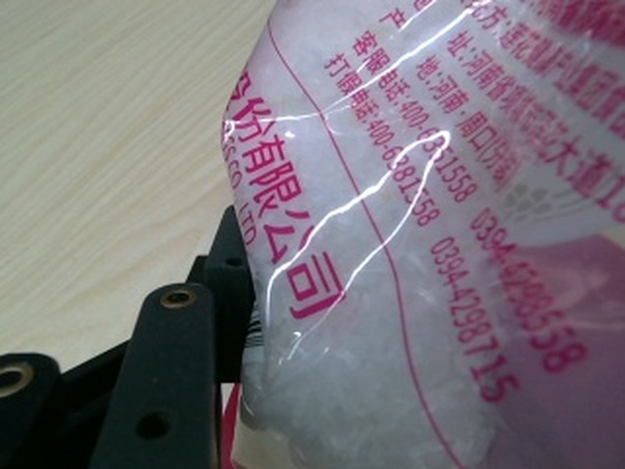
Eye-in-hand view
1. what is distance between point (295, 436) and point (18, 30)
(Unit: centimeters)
40.0 cm
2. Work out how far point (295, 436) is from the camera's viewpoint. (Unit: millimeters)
71 mm
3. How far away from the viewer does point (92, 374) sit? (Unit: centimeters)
6.4 cm
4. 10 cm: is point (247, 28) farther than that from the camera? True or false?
True
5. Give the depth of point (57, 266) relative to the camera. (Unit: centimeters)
19.7 cm
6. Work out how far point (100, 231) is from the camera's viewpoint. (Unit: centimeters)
20.4 cm
